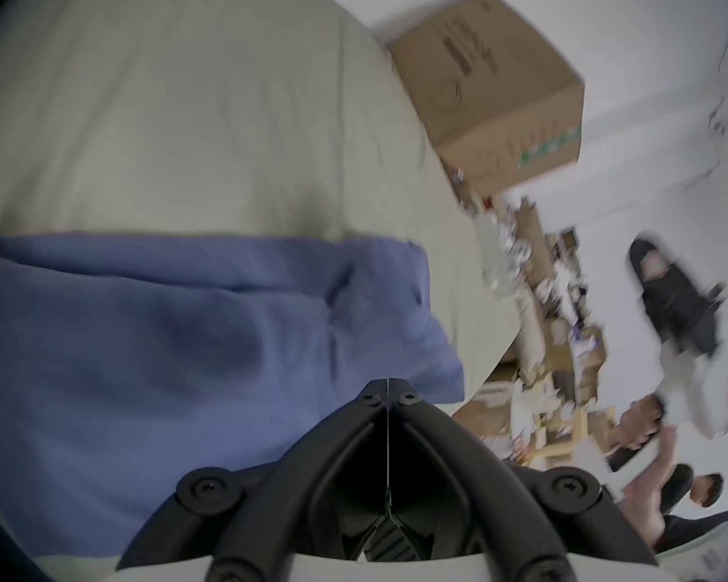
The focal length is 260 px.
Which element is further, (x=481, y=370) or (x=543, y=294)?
(x=543, y=294)

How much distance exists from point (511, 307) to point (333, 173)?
0.87m

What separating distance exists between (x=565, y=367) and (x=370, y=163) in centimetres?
159.2

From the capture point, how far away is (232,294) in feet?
0.50

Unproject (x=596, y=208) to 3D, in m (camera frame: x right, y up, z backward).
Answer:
(2.517, 0.867, -2.001)

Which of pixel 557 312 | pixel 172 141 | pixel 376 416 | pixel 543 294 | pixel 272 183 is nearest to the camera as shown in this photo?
pixel 376 416

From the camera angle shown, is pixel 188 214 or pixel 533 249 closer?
pixel 188 214

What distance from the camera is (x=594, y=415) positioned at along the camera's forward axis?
6.896ft

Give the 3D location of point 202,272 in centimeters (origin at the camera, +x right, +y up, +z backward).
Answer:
(-10.1, 1.0, -14.5)

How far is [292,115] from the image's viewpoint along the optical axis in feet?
0.79

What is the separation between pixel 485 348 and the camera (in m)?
0.53

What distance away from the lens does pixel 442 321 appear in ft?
1.28

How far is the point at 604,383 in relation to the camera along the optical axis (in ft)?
7.02

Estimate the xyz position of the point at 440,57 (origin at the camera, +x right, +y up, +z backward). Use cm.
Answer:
(23.7, 77.2, -61.2)

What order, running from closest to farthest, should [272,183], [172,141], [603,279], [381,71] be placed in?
[172,141] < [272,183] < [381,71] < [603,279]

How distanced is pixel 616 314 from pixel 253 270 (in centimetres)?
351.7

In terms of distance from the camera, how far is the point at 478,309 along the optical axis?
1.820ft

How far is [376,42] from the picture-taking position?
637 millimetres

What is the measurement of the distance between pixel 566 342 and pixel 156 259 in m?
1.69

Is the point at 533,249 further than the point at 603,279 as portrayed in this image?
No

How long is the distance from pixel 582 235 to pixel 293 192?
3303mm

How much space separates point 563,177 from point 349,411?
2.99m

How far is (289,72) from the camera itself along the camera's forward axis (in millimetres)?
251
